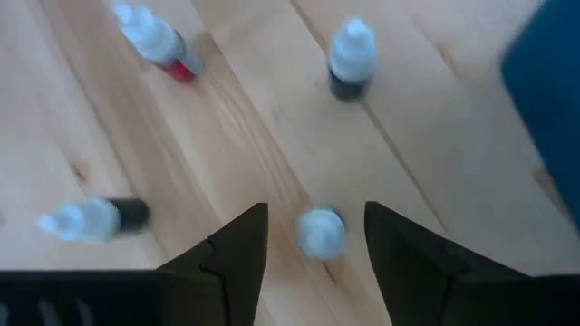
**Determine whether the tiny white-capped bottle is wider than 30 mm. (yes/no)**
no

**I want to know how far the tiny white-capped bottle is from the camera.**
The z-distance from the camera to the tiny white-capped bottle is 94 mm.

